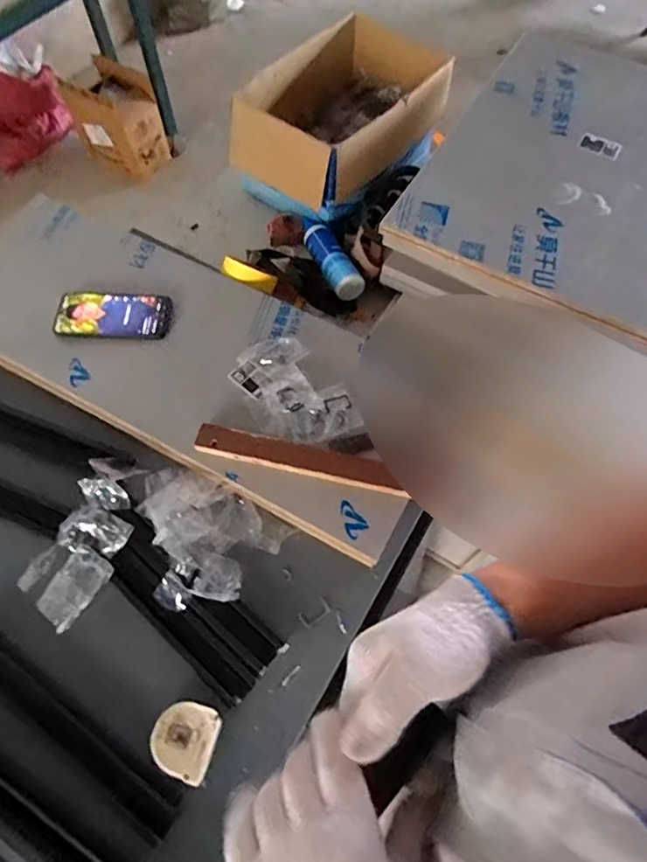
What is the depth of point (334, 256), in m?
0.858
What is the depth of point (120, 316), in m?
0.751
